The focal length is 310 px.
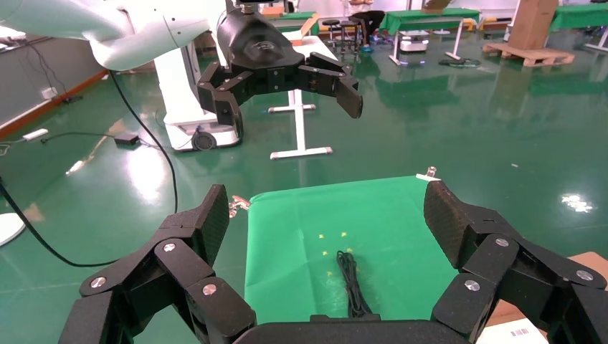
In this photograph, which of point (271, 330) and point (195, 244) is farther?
point (195, 244)

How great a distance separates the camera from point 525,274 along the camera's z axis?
0.304 feet

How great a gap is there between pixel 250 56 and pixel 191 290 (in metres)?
0.259

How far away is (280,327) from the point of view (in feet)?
0.223

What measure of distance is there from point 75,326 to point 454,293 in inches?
3.58

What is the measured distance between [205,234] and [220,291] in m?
0.039

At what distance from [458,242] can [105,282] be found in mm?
118

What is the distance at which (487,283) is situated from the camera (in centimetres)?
8.1

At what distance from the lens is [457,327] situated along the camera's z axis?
0.068m

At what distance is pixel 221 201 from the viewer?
13.7 centimetres

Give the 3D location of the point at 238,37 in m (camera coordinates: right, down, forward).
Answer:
(-0.065, -0.132, 0.297)

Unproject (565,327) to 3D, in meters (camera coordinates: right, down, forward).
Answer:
(0.069, 0.041, 0.083)

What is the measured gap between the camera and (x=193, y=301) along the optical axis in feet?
0.262

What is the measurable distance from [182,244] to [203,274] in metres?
0.017

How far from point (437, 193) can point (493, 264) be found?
0.170ft

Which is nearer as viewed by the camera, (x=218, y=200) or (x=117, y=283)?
(x=117, y=283)

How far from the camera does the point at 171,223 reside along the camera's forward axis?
0.114m

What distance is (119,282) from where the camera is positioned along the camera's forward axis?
0.085 metres

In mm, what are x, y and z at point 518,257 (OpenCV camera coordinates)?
(69, 27, 100)

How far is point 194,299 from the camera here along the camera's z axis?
7.9 centimetres

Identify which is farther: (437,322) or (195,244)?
(195,244)
